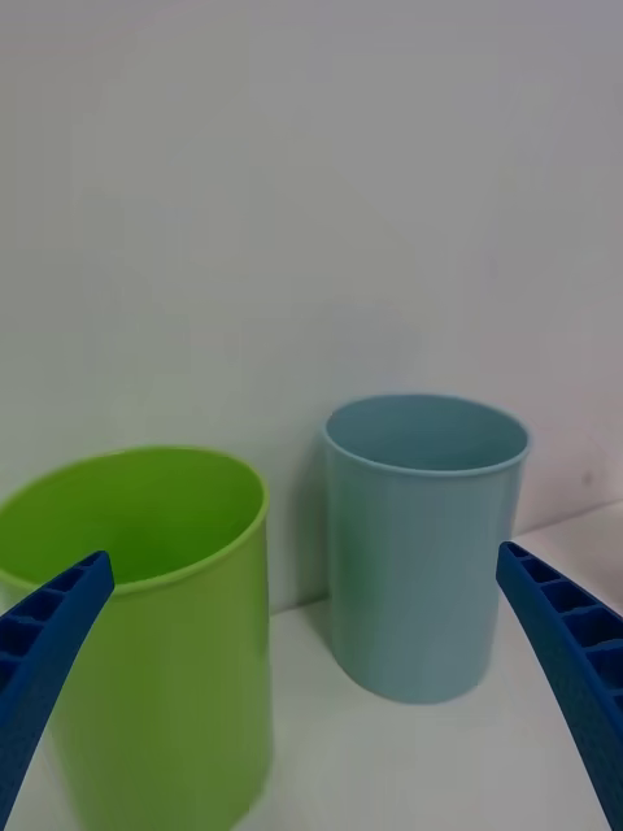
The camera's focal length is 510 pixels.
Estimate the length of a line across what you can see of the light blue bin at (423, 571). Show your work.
Actual size ≈ 26.6 cm
Edge pixels: (426, 395), (426, 703)
Size in the image = 703 - 395 = 308 px
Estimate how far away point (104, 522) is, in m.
0.380
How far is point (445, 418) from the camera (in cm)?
47.7
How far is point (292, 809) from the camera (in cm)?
35.4
